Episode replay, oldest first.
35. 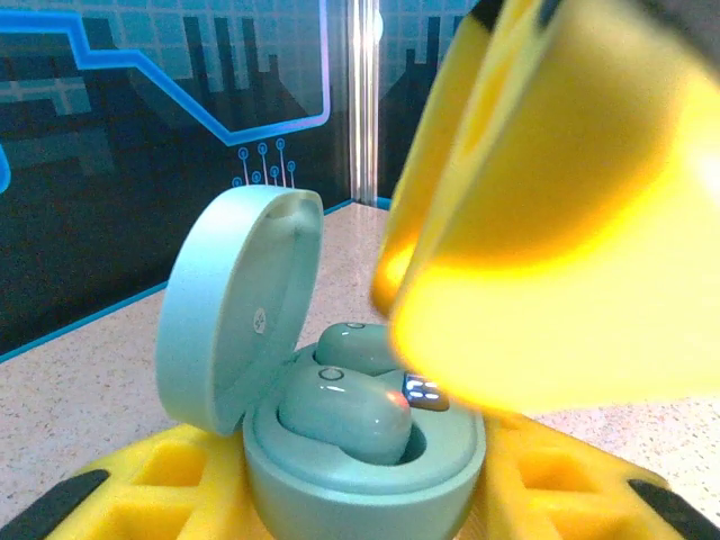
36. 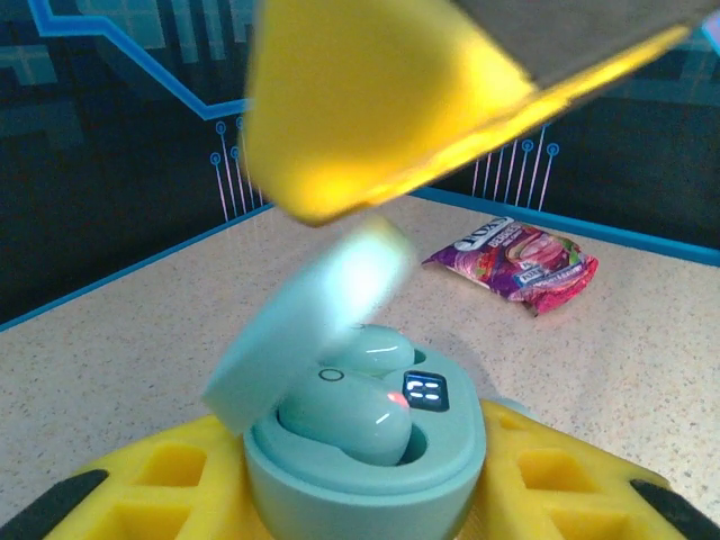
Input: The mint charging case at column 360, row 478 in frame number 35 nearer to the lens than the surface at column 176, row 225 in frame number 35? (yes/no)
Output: yes
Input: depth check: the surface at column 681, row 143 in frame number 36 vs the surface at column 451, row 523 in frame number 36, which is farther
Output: the surface at column 681, row 143 in frame number 36
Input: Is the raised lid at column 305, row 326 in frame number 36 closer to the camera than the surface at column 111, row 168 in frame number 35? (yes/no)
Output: yes
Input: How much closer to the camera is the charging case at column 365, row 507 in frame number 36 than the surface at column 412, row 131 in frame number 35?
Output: 71.2 centimetres
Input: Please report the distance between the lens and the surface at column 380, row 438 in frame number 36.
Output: roughly 6.3 centimetres
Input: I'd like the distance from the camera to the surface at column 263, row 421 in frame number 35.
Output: roughly 6.5 centimetres
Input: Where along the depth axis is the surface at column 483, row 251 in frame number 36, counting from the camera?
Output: roughly 47.9 centimetres
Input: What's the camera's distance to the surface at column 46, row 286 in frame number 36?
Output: roughly 47.9 centimetres
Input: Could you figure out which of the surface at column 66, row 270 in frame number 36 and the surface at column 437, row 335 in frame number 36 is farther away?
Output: the surface at column 66, row 270 in frame number 36
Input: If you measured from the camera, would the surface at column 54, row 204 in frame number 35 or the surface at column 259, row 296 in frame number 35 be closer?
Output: the surface at column 259, row 296 in frame number 35
